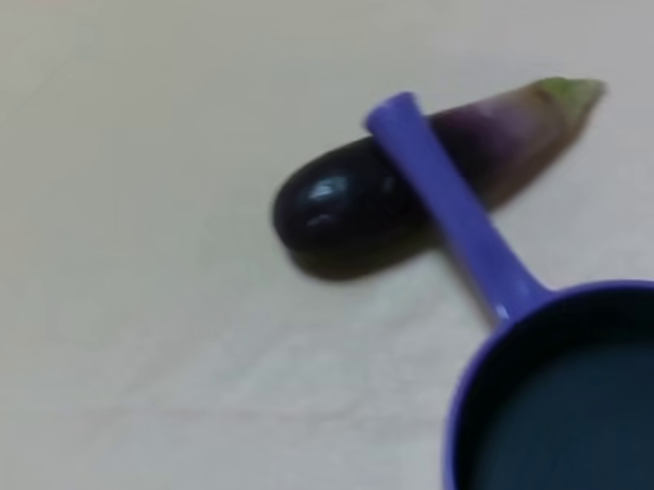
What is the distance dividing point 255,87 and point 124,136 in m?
0.069

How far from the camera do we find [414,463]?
364 millimetres

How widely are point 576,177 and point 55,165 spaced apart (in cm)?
24.0

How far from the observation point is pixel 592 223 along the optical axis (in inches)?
16.33

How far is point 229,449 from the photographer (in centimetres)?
36.6

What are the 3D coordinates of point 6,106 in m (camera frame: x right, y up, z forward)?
(-0.158, 0.068, 0.448)

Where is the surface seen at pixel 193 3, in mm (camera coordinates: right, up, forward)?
(-70, 127, 481)

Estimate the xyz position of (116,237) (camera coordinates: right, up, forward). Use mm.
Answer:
(-94, 3, 412)

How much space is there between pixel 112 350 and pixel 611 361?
0.201 meters

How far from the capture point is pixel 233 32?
18.55 inches

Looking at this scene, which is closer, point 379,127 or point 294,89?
point 379,127

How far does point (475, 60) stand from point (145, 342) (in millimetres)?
212

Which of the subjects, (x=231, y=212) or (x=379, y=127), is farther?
(x=231, y=212)

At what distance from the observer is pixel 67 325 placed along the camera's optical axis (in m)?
0.391

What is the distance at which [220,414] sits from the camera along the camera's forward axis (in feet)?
1.223

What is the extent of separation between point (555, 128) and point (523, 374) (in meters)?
0.116

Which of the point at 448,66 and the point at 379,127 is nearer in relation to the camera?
the point at 379,127

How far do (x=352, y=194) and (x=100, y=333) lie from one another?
0.398 ft

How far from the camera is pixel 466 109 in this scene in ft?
1.329

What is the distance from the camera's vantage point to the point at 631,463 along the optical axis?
0.362 m

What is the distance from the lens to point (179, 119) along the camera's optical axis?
0.444 m
